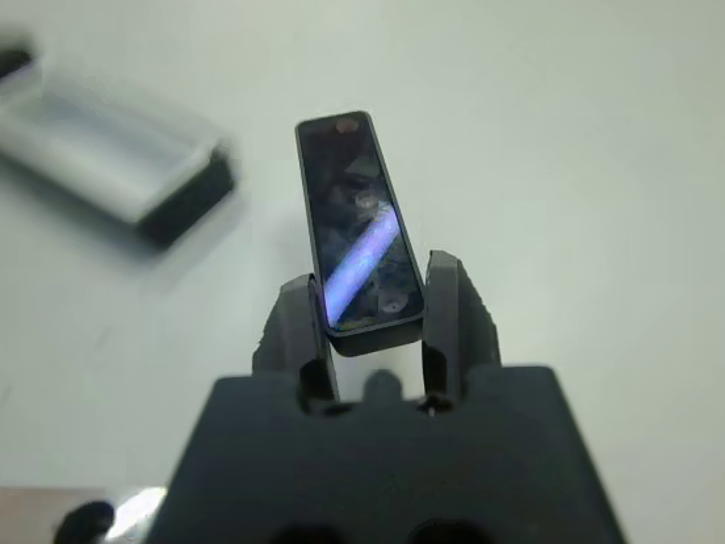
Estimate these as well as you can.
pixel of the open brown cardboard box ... Can't see any open brown cardboard box
